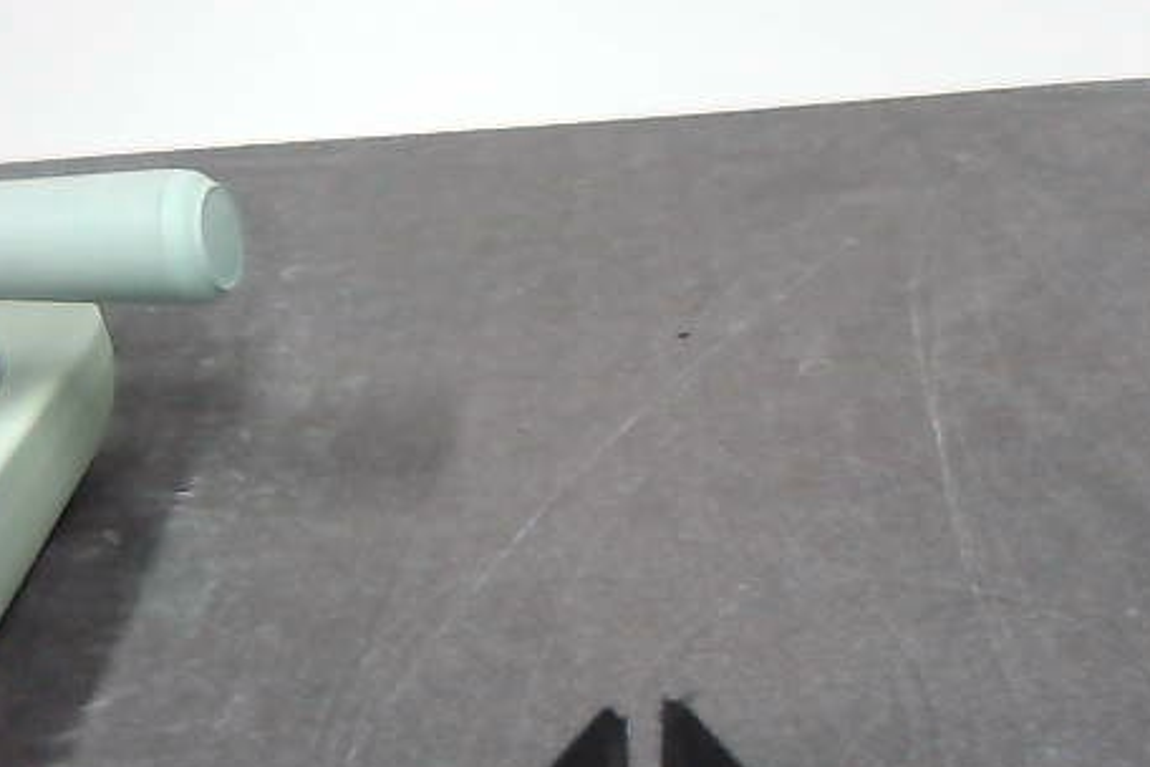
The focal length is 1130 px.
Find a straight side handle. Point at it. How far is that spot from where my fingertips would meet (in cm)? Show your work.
Where the fingertips would meet: pixel (647, 746), depth ~ 12.3 cm
Straight side handle: pixel (51, 233), depth ~ 26.2 cm
Ahead = object depth - fingertip depth = 26.2 - 12.3 = 13.9 cm
Right of the fingertips ~ -13.6 cm
Down from the fingertips ~ -8.5 cm
Total distance = sqrt(ahead**2 + right**2 + down**2) = sqrt(13.9**2 + (-13.6)**2 + (-8.5)**2) = 21.2 cm
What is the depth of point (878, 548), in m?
0.334
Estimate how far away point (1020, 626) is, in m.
0.304
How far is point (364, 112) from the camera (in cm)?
67.3
